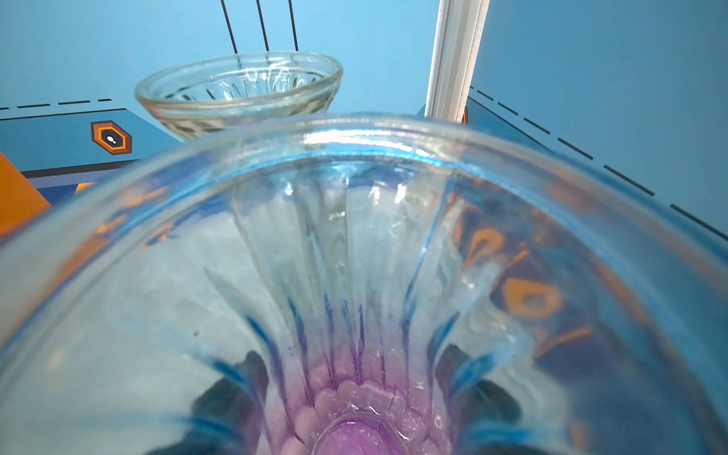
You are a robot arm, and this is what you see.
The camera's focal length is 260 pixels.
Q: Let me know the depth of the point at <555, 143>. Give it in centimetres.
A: 22 centimetres
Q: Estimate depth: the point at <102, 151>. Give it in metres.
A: 0.35 metres
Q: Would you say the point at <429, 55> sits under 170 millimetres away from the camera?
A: No
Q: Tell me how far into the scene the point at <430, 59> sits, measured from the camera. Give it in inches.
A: 14 inches
